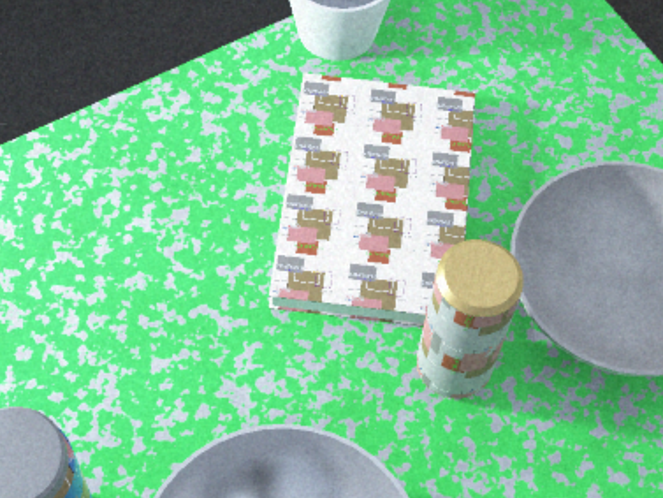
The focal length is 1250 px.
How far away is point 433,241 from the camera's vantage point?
898 millimetres

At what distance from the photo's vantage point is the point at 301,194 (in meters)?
0.913

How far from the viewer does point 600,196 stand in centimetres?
92.0

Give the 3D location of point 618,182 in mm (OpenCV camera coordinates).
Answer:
(210, -49, 916)

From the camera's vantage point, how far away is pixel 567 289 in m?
0.900

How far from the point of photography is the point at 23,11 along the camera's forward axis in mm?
2153

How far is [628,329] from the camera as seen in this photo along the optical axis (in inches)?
34.90

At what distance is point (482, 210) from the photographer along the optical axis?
0.936 metres

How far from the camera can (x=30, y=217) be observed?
3.012ft

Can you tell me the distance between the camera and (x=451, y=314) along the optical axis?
757mm

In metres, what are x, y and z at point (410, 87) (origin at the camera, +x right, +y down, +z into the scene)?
(0.061, -0.124, 0.965)
